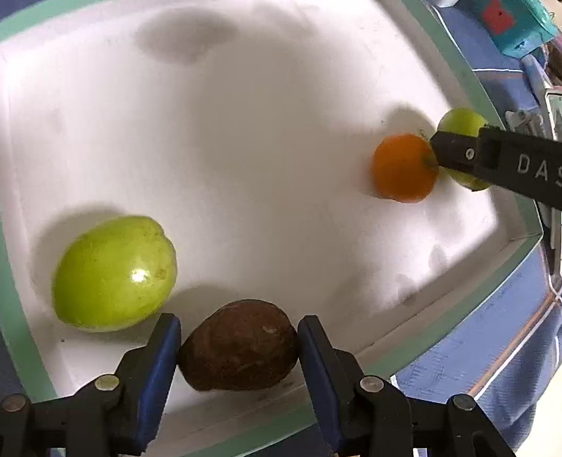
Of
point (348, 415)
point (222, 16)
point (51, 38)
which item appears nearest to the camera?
point (348, 415)

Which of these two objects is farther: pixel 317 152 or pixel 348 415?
pixel 317 152

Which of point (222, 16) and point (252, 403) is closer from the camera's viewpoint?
point (252, 403)

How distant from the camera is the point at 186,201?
13.5 cm

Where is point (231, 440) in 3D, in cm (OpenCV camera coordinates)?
(-1.7, 8.3, 10.6)

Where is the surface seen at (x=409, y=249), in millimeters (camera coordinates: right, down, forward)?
(70, 11, 165)

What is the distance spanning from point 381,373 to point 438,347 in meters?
0.06

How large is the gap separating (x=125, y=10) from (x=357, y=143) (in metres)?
0.15

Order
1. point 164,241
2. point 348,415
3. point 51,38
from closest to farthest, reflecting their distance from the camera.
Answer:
1. point 348,415
2. point 164,241
3. point 51,38

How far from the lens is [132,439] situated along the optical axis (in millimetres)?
55

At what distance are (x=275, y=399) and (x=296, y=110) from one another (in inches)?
5.53

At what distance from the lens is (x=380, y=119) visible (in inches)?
6.98

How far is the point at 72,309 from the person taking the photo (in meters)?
0.09

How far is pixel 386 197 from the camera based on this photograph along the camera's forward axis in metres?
0.17

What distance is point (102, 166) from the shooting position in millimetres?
126

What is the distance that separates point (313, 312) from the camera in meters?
0.14

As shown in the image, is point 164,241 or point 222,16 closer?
point 164,241

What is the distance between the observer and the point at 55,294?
0.295ft

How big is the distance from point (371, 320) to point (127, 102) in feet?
0.52

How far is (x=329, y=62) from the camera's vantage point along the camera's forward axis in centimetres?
17.6

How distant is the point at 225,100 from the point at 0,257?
0.12m

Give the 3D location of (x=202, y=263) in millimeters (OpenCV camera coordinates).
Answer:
(-33, 15, 132)

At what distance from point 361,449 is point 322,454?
0.09 metres
